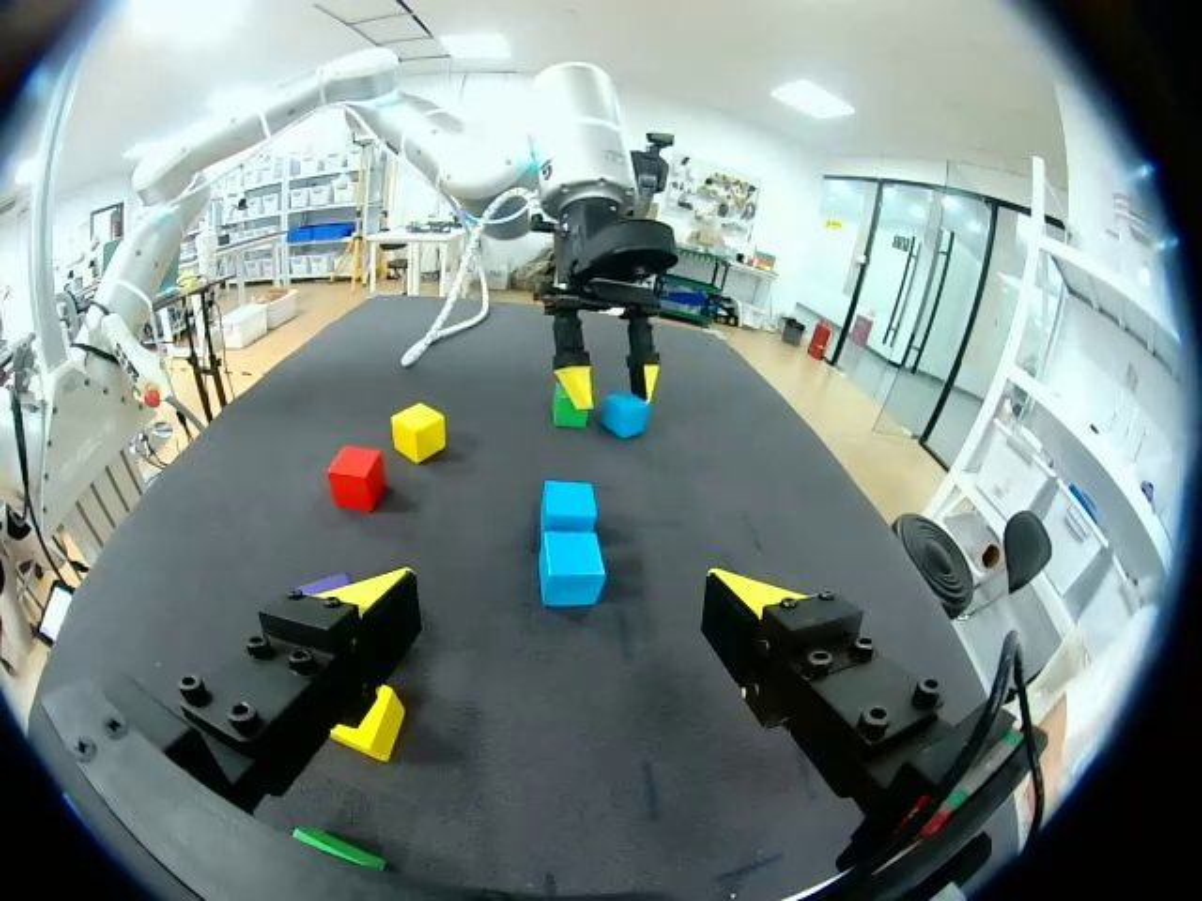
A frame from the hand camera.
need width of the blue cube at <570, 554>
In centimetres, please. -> It's about 3.2 cm across.
